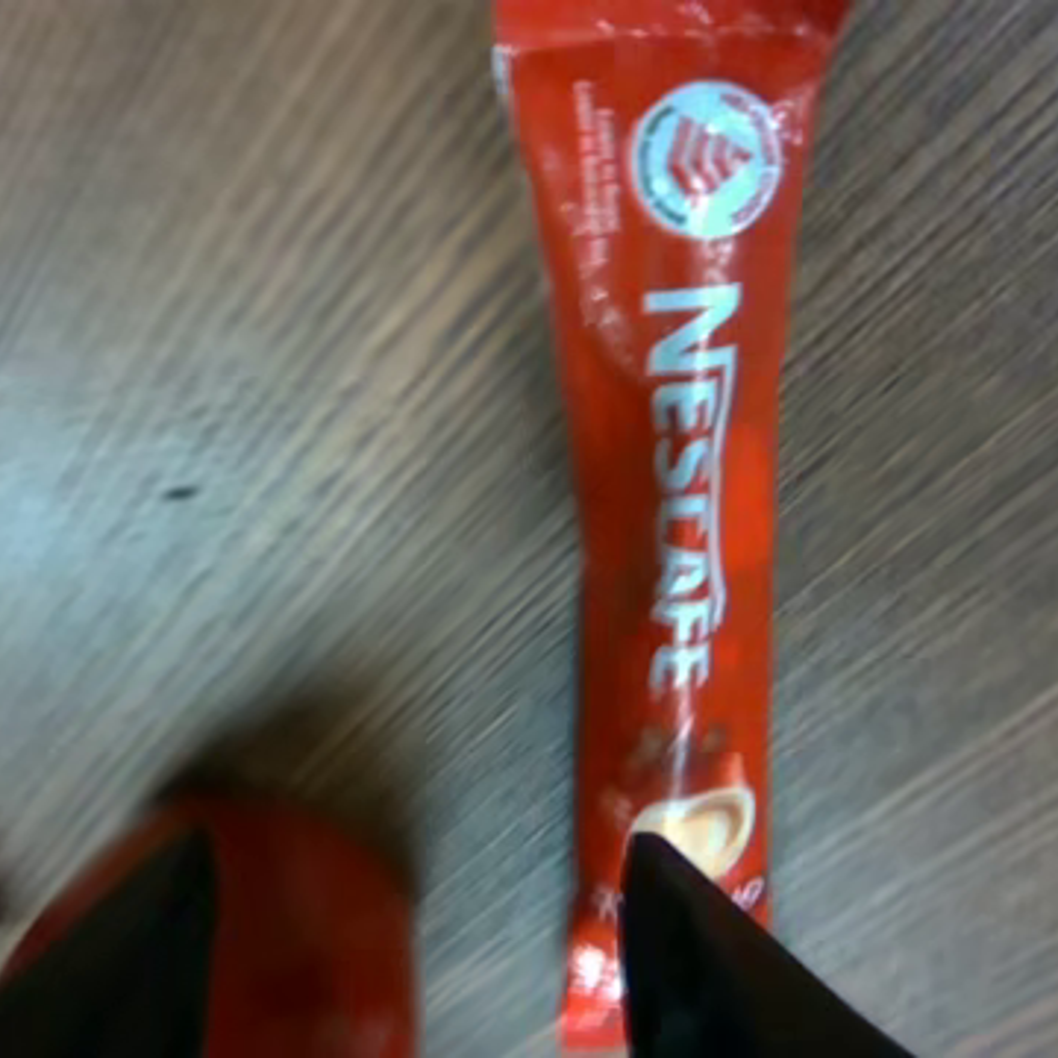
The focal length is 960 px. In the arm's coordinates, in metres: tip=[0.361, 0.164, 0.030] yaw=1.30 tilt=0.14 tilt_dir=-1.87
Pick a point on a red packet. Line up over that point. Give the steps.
Red packet: pixel (656, 86)
Where the gripper would land: (462, 646)
Gap right in the picture: about 0.018 m
Gap up in the picture: about 0.071 m
Picture right, in the arm's axes = (cos(yaw), sin(yaw)) = (cos(1.30), sin(1.30)) = (0.267, 0.964)
Picture up, in the arm's axes = (-sin(yaw), cos(yaw)) = (-0.964, 0.267)
Move = gap right * picture right + gap up * picture up = 0.018 * (0.267, 0.964) + 0.071 * (-0.964, 0.267) = (-0.064, 0.036) m
Target = tip + move = (0.361, 0.164) + (-0.064, 0.036) = (0.297, 0.200) m
Distance to move = sqrt((-0.064)^2 + 0.036^2) = 0.073 m
Lined up to begin with (within 0.02 m)? 0.073 >= 0.02, so no
